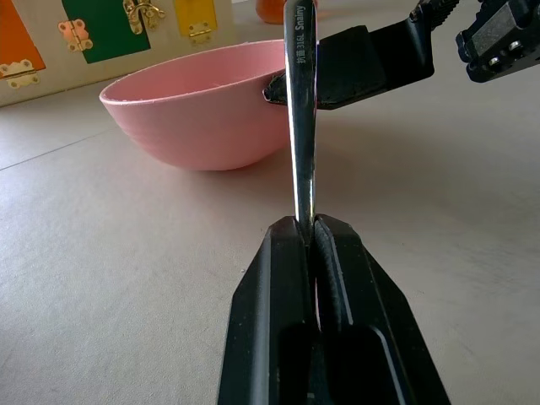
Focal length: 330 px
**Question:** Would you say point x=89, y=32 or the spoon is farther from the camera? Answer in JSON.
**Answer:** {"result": "point x=89, y=32"}

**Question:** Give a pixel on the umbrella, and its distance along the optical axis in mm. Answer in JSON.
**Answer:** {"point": null, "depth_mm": null}

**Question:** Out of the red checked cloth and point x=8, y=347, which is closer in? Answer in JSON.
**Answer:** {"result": null}

